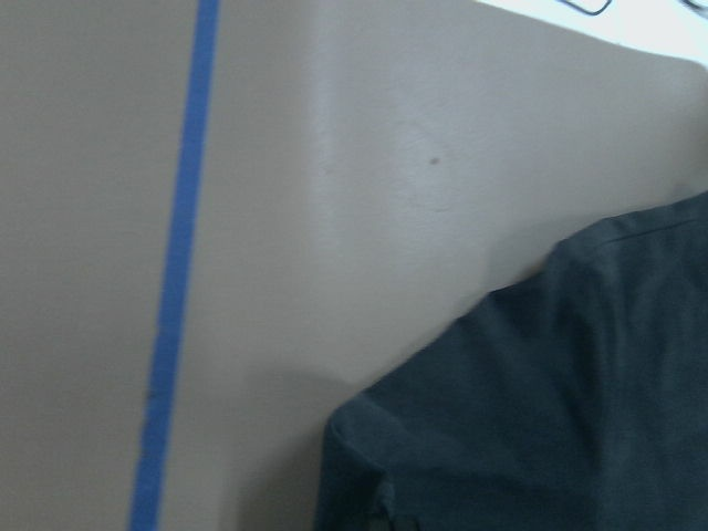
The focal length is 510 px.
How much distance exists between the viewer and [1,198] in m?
0.205

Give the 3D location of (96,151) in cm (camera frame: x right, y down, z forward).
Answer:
(-11.3, -5.2, 22.6)

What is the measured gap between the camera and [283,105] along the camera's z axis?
27.3 cm

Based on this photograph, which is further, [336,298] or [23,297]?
[336,298]

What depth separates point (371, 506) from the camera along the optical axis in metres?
0.183

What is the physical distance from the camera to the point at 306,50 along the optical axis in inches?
11.31

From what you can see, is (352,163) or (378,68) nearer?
(352,163)

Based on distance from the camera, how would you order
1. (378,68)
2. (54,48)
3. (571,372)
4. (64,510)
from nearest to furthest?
(64,510) → (54,48) → (571,372) → (378,68)

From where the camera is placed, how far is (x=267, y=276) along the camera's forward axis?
0.813 ft

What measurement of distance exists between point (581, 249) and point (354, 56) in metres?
0.171

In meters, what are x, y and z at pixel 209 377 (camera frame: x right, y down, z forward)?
(-0.063, 0.048, 0.225)

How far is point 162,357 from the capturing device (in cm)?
21.8

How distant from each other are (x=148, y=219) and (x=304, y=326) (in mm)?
86

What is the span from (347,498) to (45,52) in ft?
0.740

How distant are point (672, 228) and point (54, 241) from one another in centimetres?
33.6

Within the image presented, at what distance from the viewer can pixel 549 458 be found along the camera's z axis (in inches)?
9.34

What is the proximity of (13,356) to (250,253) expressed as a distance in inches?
4.08

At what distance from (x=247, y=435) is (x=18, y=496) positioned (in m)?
0.087

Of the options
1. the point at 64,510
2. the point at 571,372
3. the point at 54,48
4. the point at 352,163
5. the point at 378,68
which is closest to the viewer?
the point at 64,510

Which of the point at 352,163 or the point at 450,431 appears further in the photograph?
the point at 352,163

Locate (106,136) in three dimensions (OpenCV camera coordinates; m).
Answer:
(-0.110, -0.059, 0.229)

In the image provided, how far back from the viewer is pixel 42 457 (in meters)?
0.195

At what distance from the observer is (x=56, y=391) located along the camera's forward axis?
0.659ft
